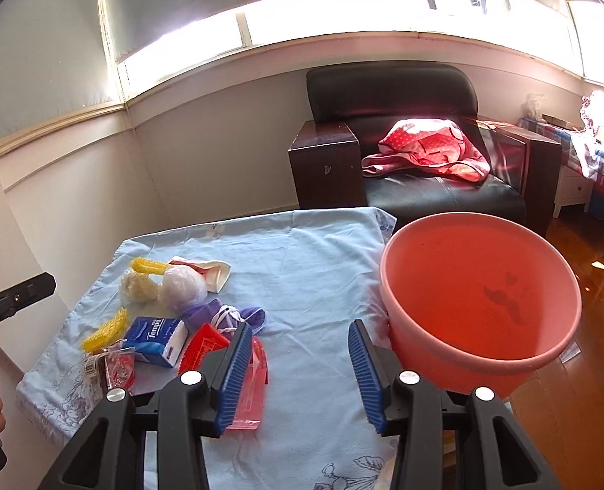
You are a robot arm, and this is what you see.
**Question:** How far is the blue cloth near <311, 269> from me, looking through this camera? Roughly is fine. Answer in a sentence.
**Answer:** In camera coordinates, the blue cloth near <311, 269> has a depth of 33 cm.

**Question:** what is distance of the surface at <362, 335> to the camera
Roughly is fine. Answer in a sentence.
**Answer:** The depth of the surface at <362, 335> is 10 cm.

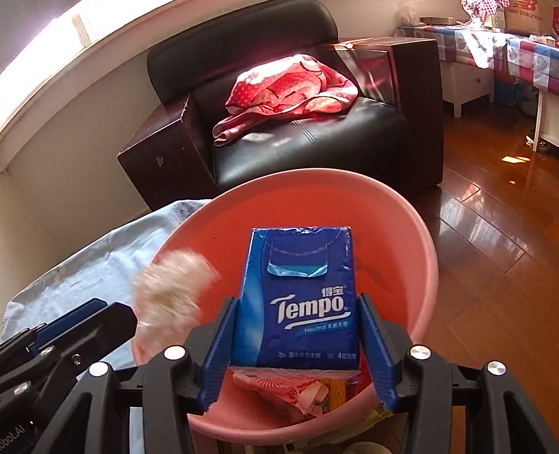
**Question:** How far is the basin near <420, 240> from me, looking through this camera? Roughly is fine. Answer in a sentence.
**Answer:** In camera coordinates, the basin near <420, 240> has a depth of 15 cm.

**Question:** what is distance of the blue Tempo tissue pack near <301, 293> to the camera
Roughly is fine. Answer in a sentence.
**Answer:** The depth of the blue Tempo tissue pack near <301, 293> is 11 cm.

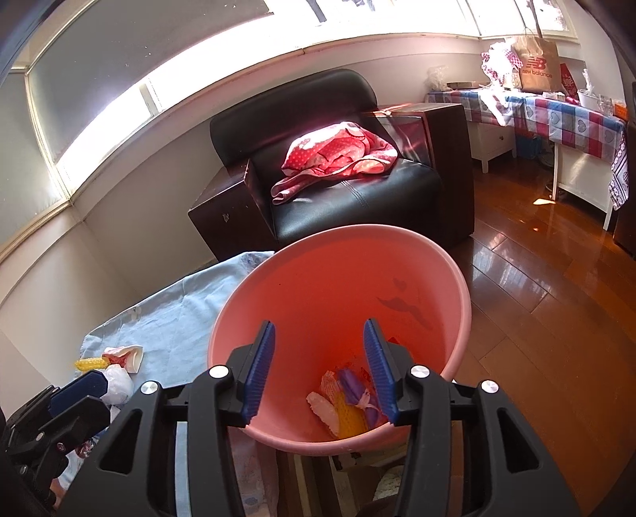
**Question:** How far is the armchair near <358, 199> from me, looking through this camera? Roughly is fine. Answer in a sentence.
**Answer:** In camera coordinates, the armchair near <358, 199> has a depth of 70 cm.

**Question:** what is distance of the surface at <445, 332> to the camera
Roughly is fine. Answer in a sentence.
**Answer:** The depth of the surface at <445, 332> is 20 cm.

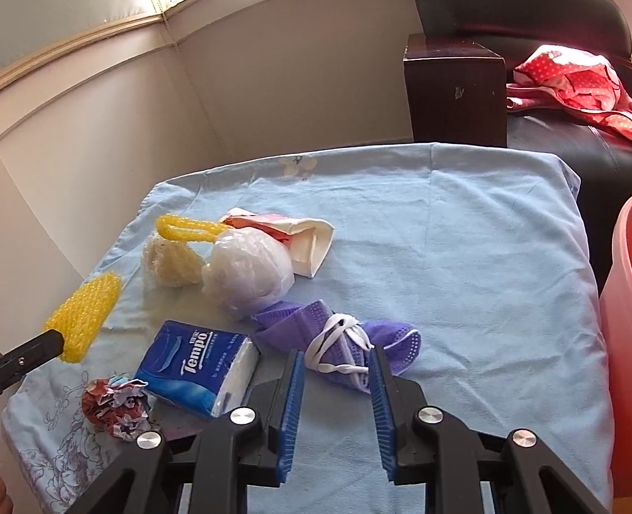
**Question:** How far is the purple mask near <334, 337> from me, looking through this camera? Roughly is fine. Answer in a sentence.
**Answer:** In camera coordinates, the purple mask near <334, 337> has a depth of 16 cm.

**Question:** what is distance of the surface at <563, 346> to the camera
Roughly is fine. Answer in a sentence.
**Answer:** The depth of the surface at <563, 346> is 13 cm.

